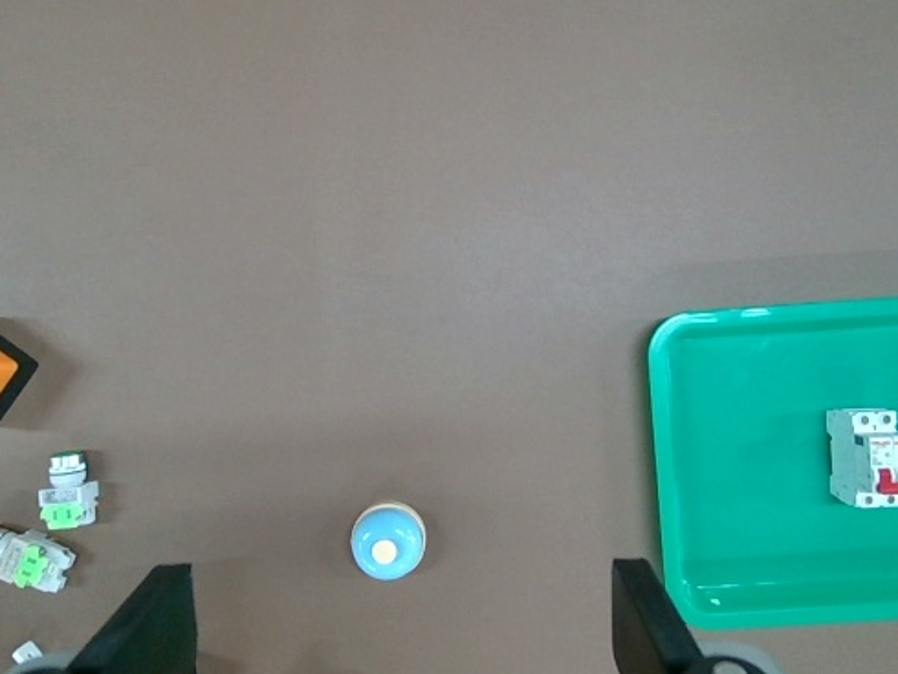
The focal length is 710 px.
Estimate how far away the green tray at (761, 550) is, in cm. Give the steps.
Real size ≈ 26.6 cm
Edge pixels: (838, 302), (856, 620)
Apparent size = √((856 − 838)² + (620 − 302)²) = 319 px
Distance = focal length × real size ÷ apparent size = 710 × 26.6 ÷ 319 = 59.2 cm
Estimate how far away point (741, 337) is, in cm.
61.4
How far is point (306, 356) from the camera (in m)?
0.624
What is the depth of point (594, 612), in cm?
61.3
